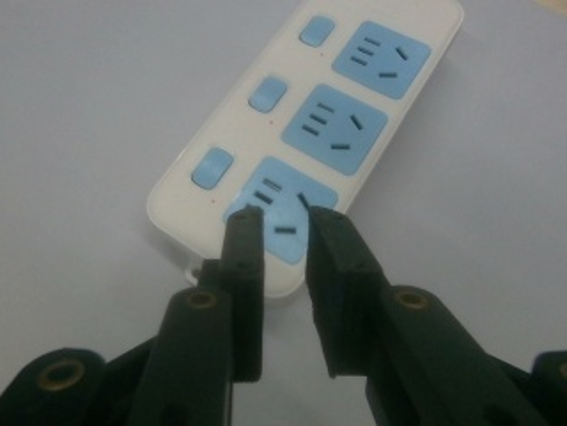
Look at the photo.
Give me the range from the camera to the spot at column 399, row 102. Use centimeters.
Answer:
17.0 centimeters or so.
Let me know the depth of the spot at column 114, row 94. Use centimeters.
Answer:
Looks like 20.3 centimeters.
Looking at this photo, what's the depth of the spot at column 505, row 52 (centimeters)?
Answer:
Depth: 22.0 centimeters.
